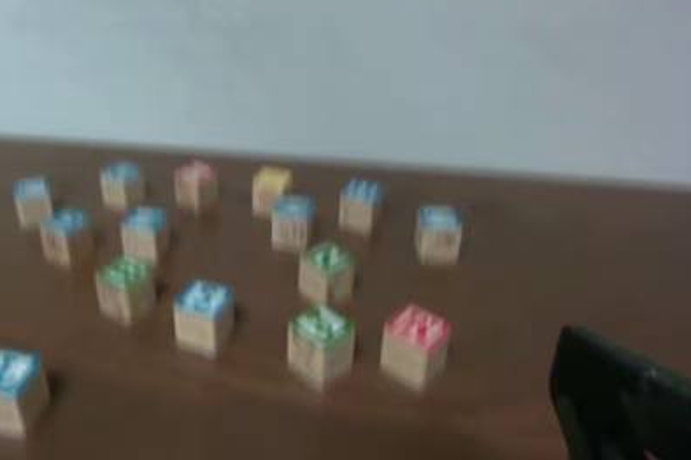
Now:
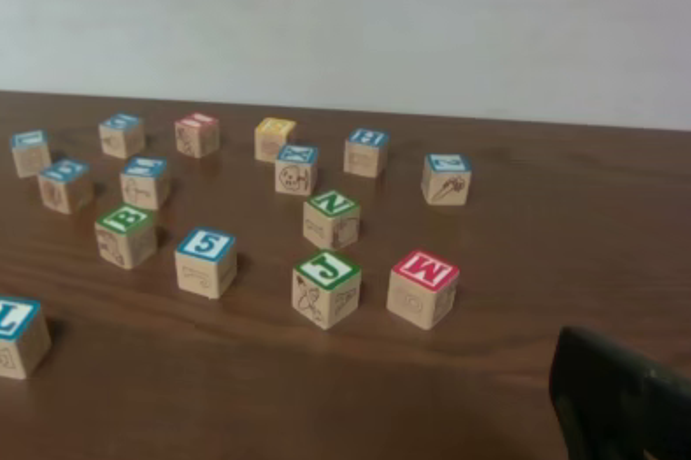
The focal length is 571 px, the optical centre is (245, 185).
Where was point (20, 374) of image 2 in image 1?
[20, 430]
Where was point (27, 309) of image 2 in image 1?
[27, 361]
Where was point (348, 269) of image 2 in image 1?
[342, 324]
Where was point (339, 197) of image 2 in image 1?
[334, 249]
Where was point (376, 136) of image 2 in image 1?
[370, 187]
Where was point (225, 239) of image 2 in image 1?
[222, 292]
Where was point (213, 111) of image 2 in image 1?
[210, 159]
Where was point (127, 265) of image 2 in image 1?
[126, 318]
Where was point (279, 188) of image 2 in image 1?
[276, 240]
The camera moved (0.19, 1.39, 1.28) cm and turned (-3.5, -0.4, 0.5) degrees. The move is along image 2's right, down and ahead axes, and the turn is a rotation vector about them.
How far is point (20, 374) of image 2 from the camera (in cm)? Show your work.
Same point in image 1: (20, 430)
Lens distortion: small
With the camera's turn undone = (20, 430) rotated by (3.5, 0.4, -0.5) degrees = (32, 391)
Parallax in y = 391 - 374 = 17 px
Pixels from centre = 391 - 185 = 206 px
Depth = (focal length * move down - pixels from centre * move ahead) / parallax = (571 * 1.39 - 206 * 1.28) / 17 = (793.69 - 263.68) / 17 = 530.01 / 17 = 31.2 cm
